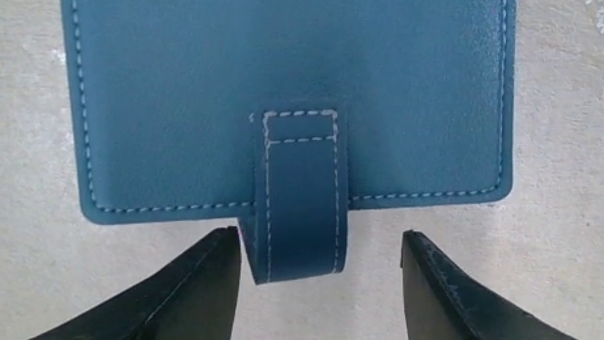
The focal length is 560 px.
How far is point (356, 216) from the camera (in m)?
0.177
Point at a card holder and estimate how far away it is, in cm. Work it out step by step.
Position in the image: (288, 25)
Endpoints: (71, 93), (511, 85)
Apparent span = √((511 - 71)² + (93 - 85)²) = 440 px
True span ≈ 10.2 cm
Distance from the camera = focal length × true span / apparent span = 560 × 10.2 / 440 = 13.0 cm
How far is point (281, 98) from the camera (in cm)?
13.0
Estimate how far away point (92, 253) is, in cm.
17.5
